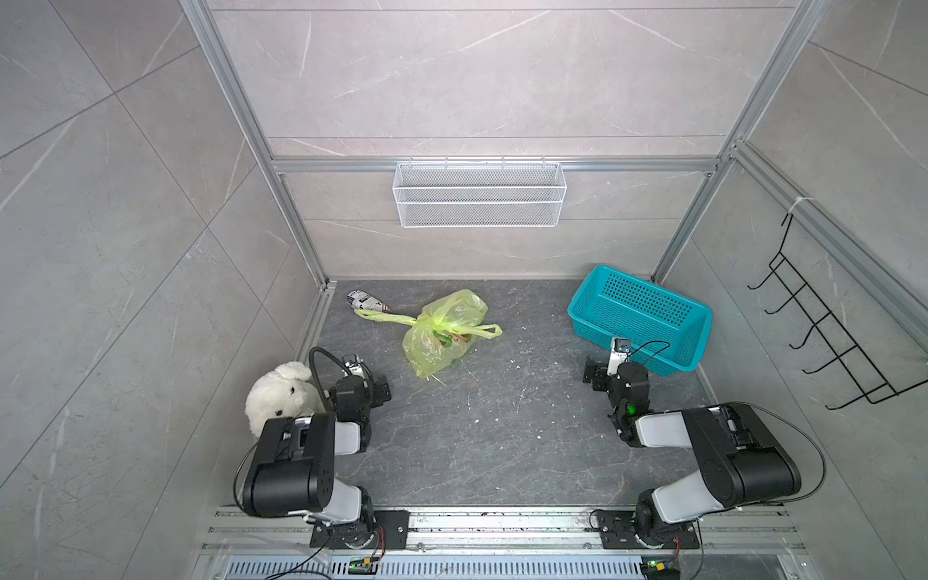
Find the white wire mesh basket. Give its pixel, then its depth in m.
(523, 198), 0.900 m
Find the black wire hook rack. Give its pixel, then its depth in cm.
(875, 387), 58.6 cm
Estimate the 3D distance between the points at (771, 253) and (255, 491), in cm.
109.1
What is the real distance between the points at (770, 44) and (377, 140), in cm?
89.9
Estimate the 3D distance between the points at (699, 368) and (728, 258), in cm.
33.8
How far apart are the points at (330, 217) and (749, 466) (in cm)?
111.9
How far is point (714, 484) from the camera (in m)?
0.474
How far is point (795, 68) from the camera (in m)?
0.743
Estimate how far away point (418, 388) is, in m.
0.968
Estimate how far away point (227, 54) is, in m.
0.757
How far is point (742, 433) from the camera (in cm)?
51.7
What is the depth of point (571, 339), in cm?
107.6
